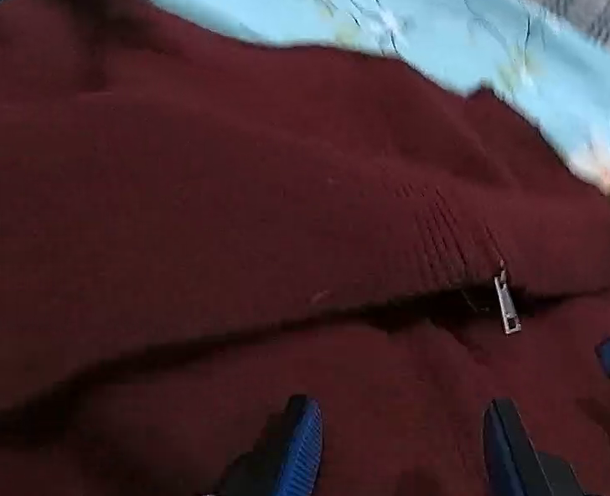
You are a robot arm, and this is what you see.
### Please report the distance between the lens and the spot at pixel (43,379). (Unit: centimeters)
Around 12.0 cm

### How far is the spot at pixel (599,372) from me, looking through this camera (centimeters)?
Around 21.2 cm

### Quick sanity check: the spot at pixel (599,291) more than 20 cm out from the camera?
Yes

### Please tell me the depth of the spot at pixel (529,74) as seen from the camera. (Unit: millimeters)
Around 437 mm

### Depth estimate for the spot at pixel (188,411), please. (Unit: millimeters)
Around 133 mm

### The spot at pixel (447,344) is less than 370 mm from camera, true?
Yes

